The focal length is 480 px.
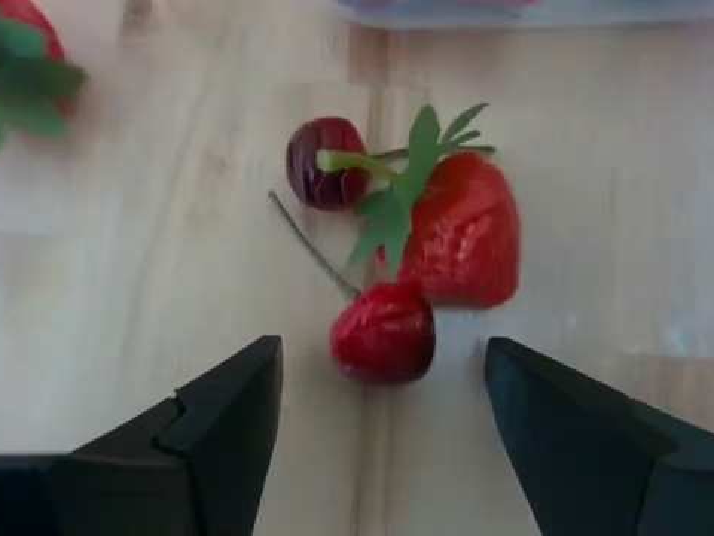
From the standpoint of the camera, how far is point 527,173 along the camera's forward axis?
4.87 inches

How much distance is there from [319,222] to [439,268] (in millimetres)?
38

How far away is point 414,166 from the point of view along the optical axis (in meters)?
0.101

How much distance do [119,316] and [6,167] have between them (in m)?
0.053

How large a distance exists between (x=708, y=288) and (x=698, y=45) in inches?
2.57

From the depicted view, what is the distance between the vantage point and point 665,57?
0.424 ft

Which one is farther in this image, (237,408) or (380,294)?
(380,294)

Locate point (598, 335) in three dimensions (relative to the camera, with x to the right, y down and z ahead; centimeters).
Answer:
(5.8, 1.6, 11.6)

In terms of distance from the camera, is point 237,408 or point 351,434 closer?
point 237,408

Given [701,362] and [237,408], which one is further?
[701,362]

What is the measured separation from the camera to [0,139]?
0.111m

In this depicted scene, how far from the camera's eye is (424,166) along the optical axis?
0.332ft

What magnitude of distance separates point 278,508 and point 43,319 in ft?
0.245

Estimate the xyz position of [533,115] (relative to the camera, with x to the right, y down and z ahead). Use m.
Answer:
(0.046, -0.040, 0.127)

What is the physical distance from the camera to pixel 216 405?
0.231 ft

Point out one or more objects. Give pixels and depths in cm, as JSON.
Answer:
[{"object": "strawberry", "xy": [460, 228], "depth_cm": 9.5}, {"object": "berry", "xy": [383, 331], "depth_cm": 10.0}]

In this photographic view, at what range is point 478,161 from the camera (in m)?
0.101

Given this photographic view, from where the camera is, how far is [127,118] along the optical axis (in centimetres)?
12.8
